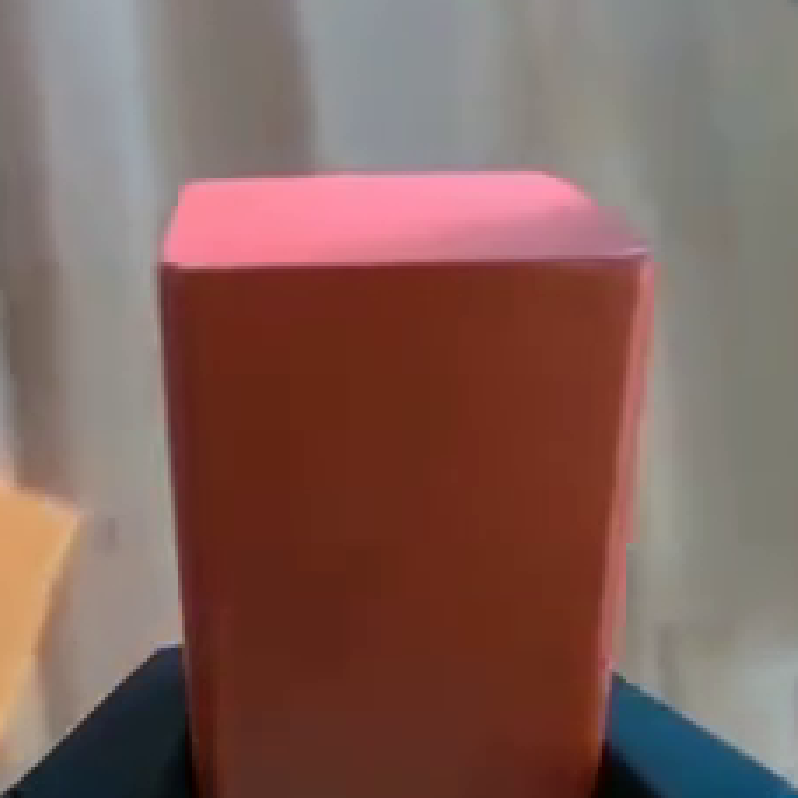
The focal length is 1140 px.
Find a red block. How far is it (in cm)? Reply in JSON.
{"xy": [393, 572], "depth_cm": 7.4}
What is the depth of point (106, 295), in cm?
28.1
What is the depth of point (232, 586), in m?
0.074
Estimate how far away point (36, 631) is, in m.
0.259
